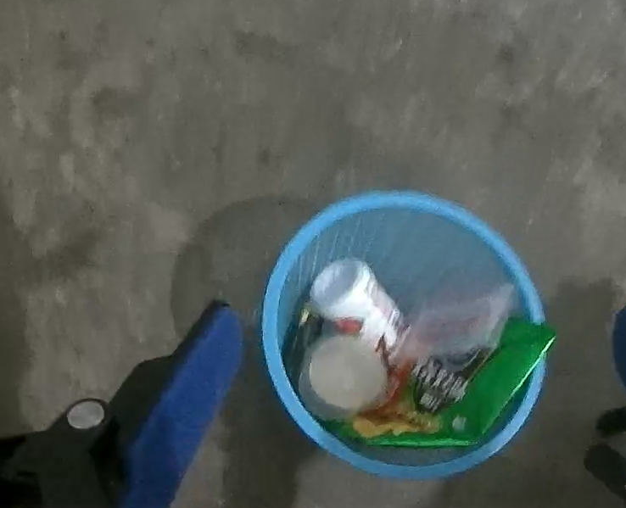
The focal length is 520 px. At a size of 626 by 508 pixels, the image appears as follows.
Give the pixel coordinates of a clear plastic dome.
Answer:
[341, 376]

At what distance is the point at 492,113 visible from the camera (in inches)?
32.05

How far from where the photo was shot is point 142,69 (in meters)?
0.72

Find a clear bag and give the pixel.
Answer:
(460, 316)

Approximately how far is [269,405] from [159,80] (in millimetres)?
473

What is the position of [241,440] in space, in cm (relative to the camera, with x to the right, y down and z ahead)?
(-9.0, 21.8, 58.6)

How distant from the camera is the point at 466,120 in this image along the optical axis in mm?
796

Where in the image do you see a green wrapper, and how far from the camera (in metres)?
[498,388], 0.425 metres

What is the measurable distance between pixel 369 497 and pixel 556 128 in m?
0.68

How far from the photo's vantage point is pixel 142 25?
74.7 cm

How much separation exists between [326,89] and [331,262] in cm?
36.3

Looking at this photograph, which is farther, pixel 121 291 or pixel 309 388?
pixel 121 291

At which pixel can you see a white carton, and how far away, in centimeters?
[354, 295], 48.6 centimeters

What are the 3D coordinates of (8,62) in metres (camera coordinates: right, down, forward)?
(-0.490, -0.266, 0.680)

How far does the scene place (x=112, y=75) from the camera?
708 millimetres

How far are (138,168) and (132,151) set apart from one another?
0.091 feet

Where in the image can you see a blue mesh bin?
(286, 282)

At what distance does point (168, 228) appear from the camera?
651 millimetres

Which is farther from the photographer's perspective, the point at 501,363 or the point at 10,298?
the point at 10,298

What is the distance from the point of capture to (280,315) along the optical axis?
1.446ft

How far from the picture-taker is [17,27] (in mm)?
703
